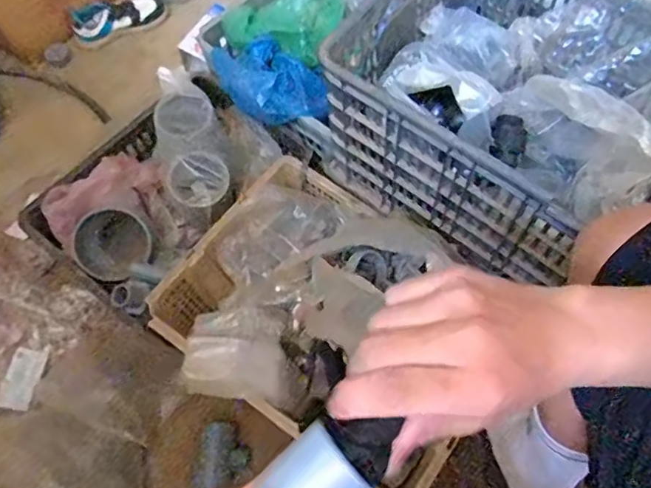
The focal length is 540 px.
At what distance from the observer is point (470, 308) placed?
0.821 ft

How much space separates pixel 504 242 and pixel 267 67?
512 mm

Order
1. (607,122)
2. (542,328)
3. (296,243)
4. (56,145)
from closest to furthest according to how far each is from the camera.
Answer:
1. (542,328)
2. (607,122)
3. (296,243)
4. (56,145)

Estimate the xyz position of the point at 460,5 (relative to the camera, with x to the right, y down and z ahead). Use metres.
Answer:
(0.222, -0.393, 0.847)

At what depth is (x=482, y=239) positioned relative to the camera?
0.720 meters

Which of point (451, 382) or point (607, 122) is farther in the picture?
point (607, 122)

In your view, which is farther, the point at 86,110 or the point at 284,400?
the point at 86,110

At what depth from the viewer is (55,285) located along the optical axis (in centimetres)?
108.6

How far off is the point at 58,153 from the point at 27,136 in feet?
0.248

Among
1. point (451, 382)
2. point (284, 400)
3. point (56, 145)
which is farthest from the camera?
point (56, 145)

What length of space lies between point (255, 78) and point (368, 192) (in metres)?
0.293

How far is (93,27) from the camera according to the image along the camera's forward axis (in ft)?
4.251

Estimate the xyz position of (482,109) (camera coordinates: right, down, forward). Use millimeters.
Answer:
(188, -161, 622)

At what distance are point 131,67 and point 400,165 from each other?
2.740 feet

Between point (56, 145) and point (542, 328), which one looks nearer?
point (542, 328)

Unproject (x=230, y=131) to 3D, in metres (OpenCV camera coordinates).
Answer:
(-0.179, -0.218, 1.046)

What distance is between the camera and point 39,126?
1.196 m

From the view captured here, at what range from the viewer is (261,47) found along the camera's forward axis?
938 mm

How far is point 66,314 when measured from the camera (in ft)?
3.535

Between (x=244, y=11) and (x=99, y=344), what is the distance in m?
0.680

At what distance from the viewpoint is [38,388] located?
0.973 meters

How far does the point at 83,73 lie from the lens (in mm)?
1274

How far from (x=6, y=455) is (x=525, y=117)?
2.767ft
